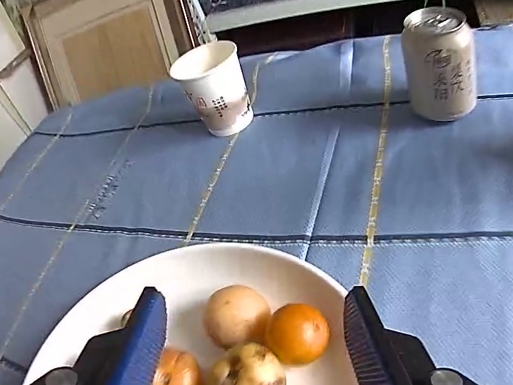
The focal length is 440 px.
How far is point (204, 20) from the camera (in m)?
1.319
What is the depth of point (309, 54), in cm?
50.4
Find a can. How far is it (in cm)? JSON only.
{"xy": [439, 66], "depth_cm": 32.5}
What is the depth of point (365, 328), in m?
0.101
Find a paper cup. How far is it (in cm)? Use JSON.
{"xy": [215, 97], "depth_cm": 42.7}
